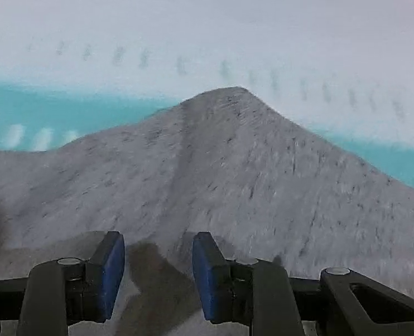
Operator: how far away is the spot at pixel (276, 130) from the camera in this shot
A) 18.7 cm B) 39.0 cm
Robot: A) 18.7 cm
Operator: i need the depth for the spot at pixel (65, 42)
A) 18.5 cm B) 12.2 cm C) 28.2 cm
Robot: C) 28.2 cm
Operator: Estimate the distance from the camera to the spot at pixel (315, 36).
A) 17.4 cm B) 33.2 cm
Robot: B) 33.2 cm
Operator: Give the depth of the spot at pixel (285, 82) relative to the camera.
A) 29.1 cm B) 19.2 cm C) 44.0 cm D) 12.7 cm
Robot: A) 29.1 cm
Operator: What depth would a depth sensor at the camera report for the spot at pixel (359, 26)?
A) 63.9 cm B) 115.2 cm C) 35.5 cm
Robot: C) 35.5 cm
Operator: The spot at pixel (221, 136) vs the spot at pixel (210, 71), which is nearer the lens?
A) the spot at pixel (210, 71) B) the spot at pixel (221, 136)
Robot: B) the spot at pixel (221, 136)
